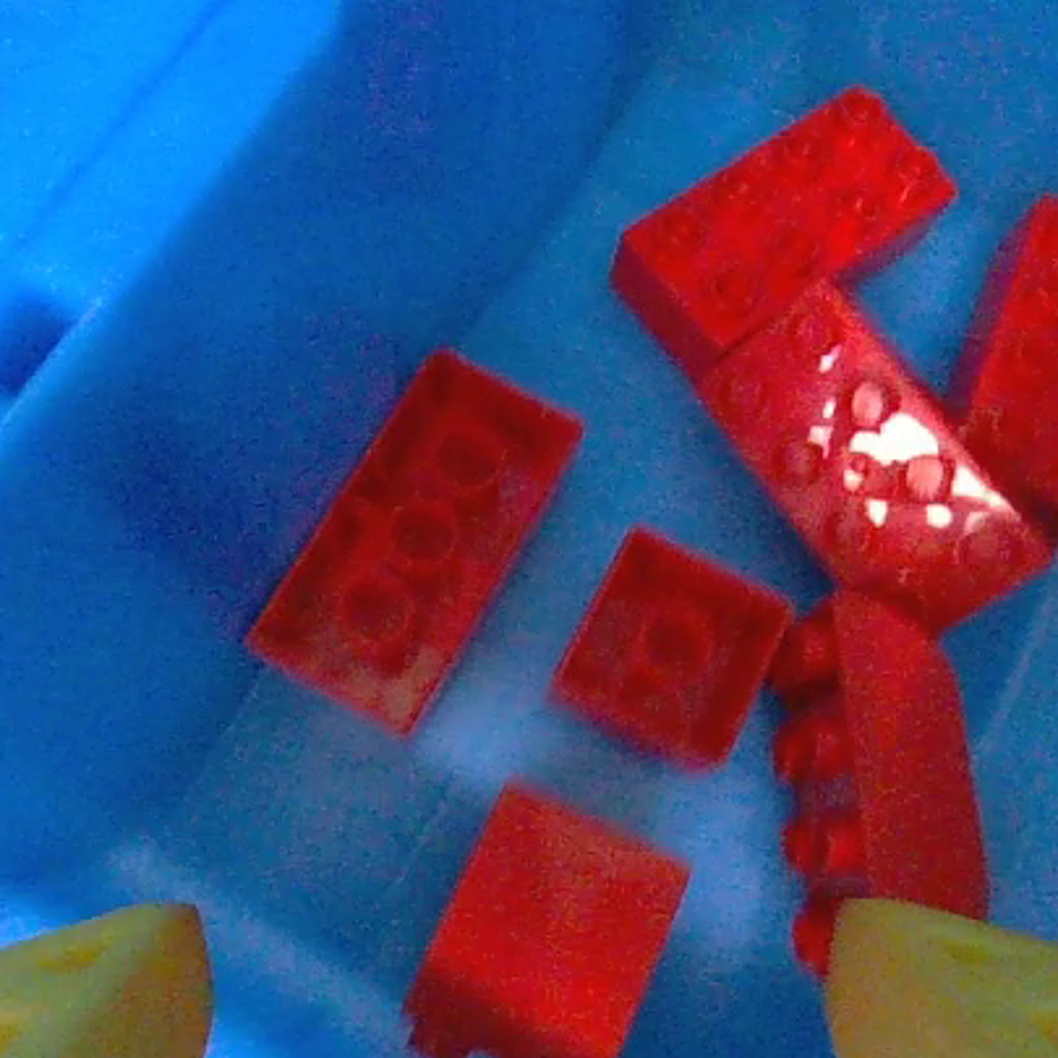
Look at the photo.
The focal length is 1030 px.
What width must the gripper clear to close on one of the red bricks (centimeters)?
=> About 3.2 cm, judging by the image.
Check the length of one of the red bricks. I need it in centimeters.
=> Roughly 6.3 cm at its longest.
